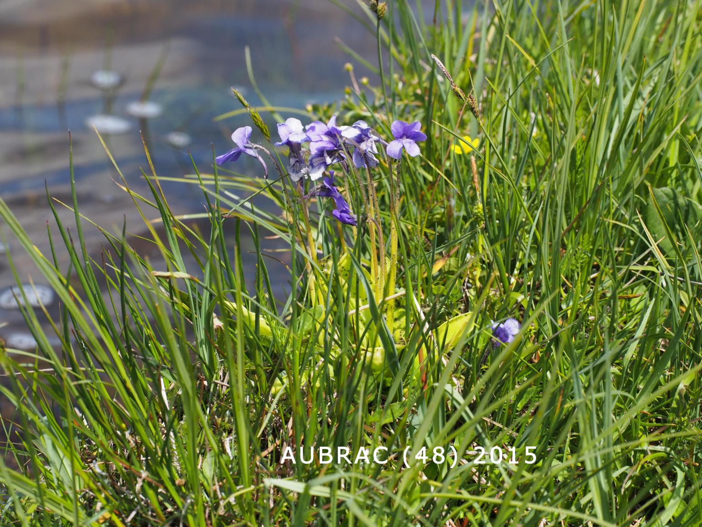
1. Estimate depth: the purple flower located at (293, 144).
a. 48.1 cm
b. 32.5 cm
a. 48.1 cm
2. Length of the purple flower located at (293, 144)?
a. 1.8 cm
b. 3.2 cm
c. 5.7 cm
b. 3.2 cm
